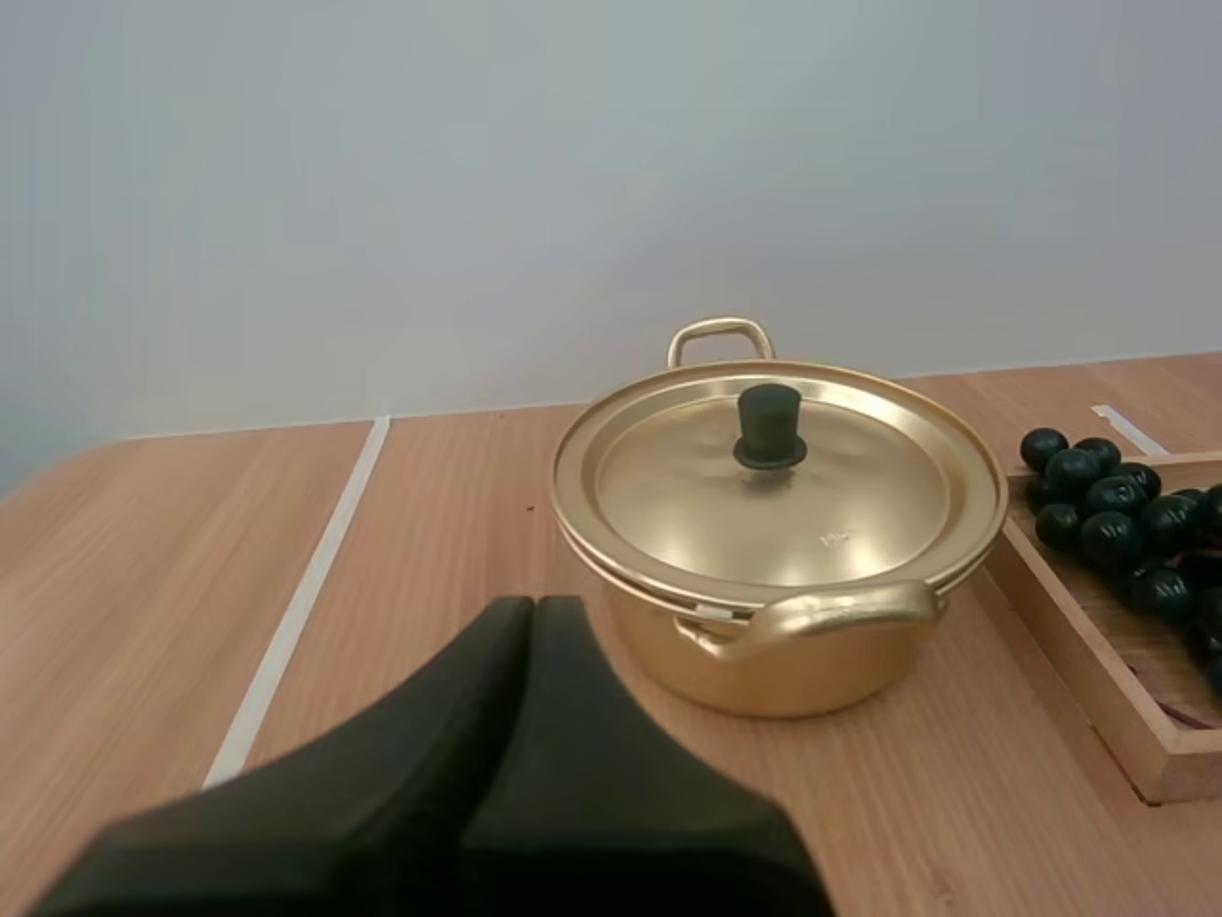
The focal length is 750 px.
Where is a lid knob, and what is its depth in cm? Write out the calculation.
Location: (770, 447)
Edges: (770, 384), (770, 469)
Size in pixels = 469 − 384 = 85 px
True size ≈ 3.1 cm
Depth = focal length × true size ÷ size in pixels = 750 × 3.1 ÷ 85 = 27.4 cm
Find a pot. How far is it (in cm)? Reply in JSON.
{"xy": [783, 516], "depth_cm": 25.8}
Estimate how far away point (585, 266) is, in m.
0.453
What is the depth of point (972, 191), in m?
0.438
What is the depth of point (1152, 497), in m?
0.308
